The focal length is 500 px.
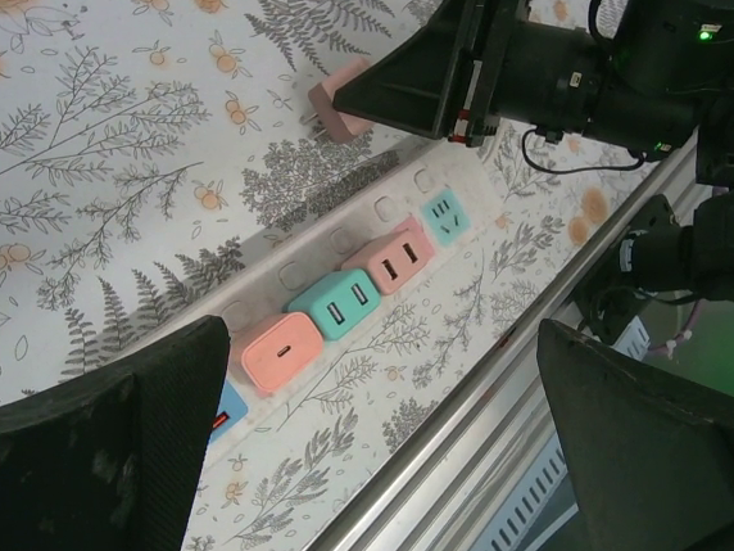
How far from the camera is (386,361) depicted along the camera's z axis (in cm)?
37.2

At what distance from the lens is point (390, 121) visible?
313 mm

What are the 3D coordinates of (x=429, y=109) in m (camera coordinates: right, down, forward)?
(0.038, -0.100, 0.301)

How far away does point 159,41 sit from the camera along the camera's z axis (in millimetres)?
313

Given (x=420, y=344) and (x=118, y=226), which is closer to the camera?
(x=118, y=226)

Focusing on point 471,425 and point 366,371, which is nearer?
point 366,371

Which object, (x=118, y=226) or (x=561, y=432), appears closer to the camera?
(x=561, y=432)

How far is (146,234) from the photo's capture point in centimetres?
29.9

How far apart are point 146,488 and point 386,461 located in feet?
0.94

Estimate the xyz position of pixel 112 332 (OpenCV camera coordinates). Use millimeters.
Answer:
(-144, 32, 285)

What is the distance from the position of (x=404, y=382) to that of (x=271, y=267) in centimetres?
14.1

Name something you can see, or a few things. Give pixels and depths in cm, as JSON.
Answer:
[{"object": "salmon plug", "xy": [279, 347], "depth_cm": 25.8}, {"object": "small teal plug", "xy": [443, 212], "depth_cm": 37.2}]

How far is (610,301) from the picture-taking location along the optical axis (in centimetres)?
48.9

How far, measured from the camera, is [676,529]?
0.08m

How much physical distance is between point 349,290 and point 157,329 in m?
0.11

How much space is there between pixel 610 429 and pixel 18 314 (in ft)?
0.93

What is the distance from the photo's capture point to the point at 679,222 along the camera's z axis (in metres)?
0.59

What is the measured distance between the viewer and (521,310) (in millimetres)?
443
